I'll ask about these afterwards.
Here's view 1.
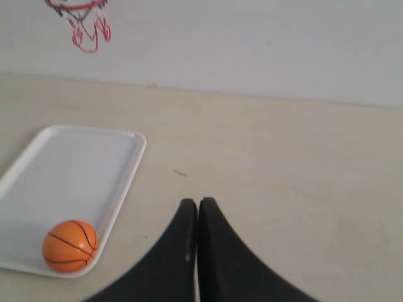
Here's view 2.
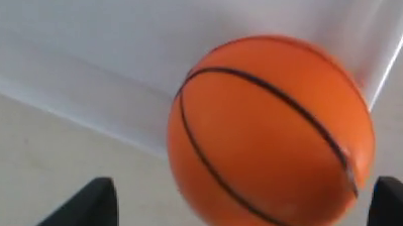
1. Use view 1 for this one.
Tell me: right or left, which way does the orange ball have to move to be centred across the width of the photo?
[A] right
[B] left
[A] right
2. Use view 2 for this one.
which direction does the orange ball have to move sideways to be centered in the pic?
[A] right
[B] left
[B] left
